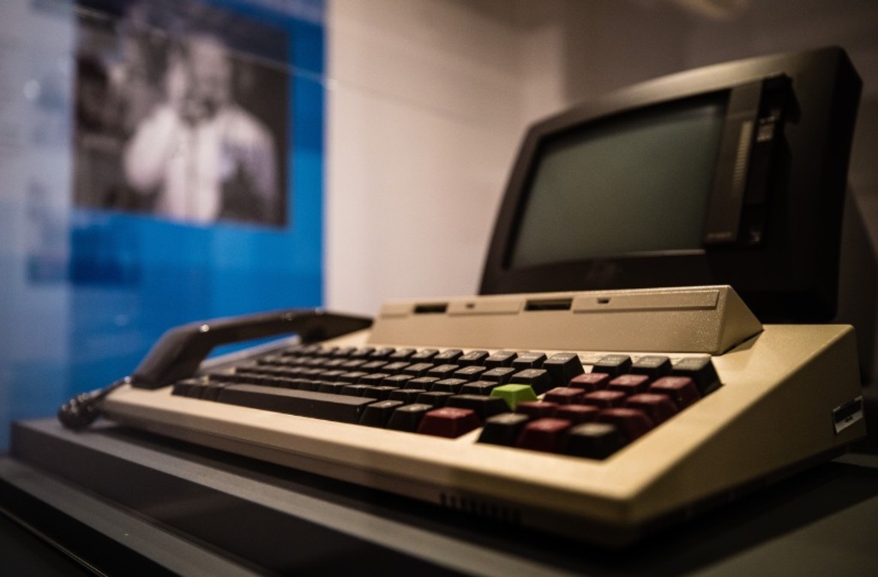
ok so the black handset or the dark red key @ (448, 423), which is the big one
Answer in a sentence.
Answer: Between the black handset and the dark red key @ (448, 423), the one that would be longer end to end is the black handset.
